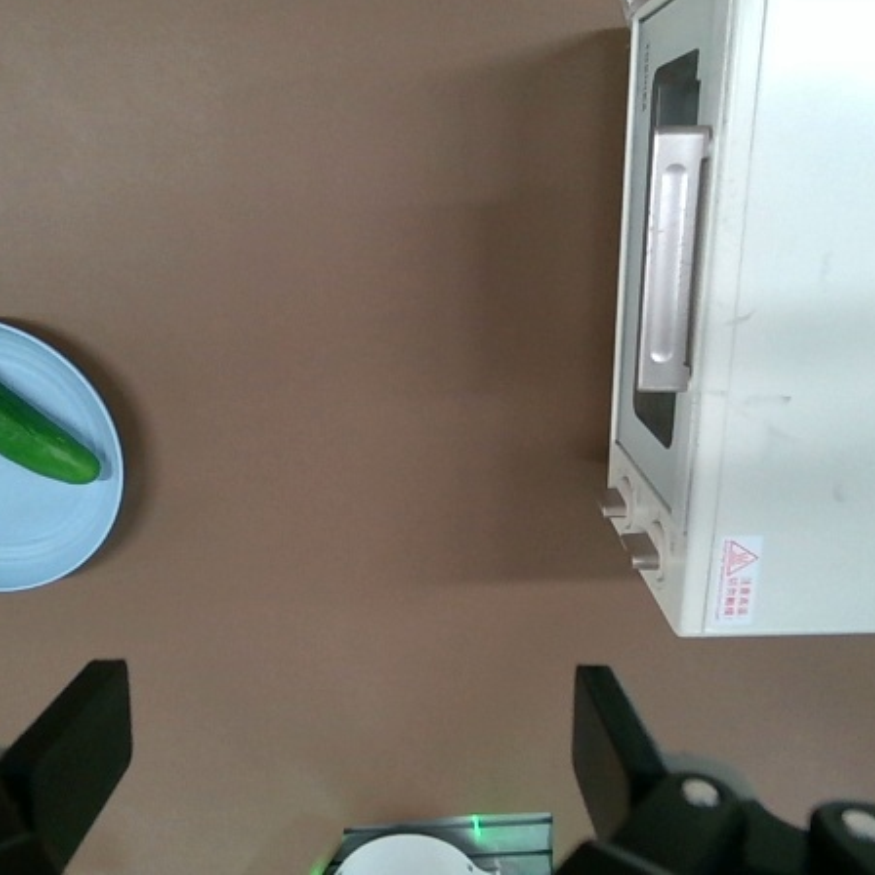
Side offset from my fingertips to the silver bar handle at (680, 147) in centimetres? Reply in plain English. The lateral shift required before the jaws line up with the silver bar handle at (680, 147) is 13.9 cm to the right.
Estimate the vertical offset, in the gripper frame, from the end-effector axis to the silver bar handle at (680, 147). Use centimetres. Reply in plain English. The end-effector-frame vertical offset from the gripper line to the silver bar handle at (680, 147) comes out to 15.2 cm up.
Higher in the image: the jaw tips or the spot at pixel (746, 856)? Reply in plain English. The jaw tips are higher in the image.
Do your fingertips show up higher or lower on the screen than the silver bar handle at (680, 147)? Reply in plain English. In the shot, the fingertips appear lower than the silver bar handle at (680, 147).
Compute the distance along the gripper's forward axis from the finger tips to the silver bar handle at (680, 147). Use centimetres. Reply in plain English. Ignoring sideways offset, the silver bar handle at (680, 147) is ahead of the fingertips along the approach axis by 23.3 cm.
